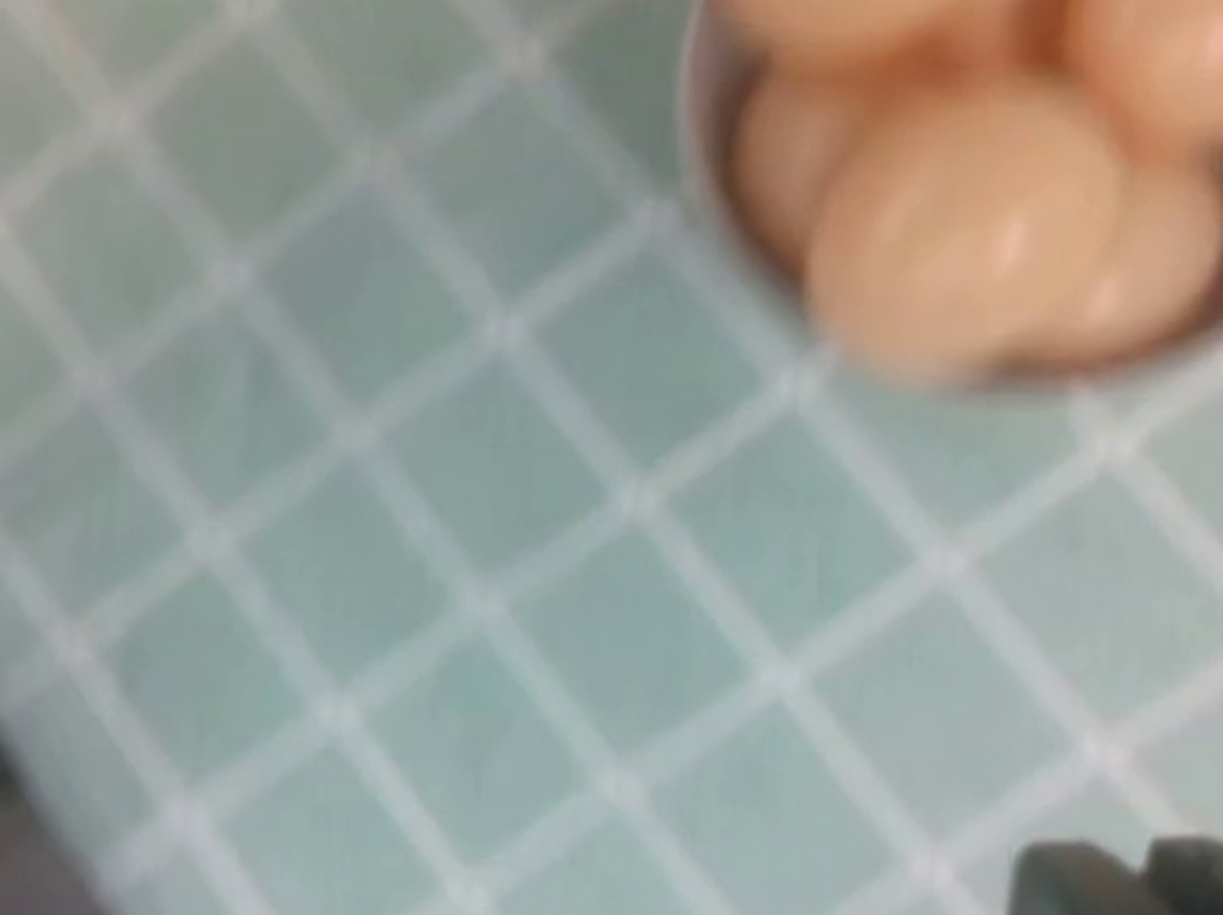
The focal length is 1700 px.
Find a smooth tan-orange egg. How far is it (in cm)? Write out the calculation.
Pixel: (973, 213)
Opposite edges: (871, 131), (1053, 313)
Size in the image = √((1053 - 871)² + (313 - 131)²) = 257 px
Real size ≈ 4.4 cm
Distance from the camera = focal length × real size / size in the image = 1700 × 4.4 / 257 = 29.1 cm
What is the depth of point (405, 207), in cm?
36.6
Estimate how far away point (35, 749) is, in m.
0.368
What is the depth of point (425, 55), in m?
0.369
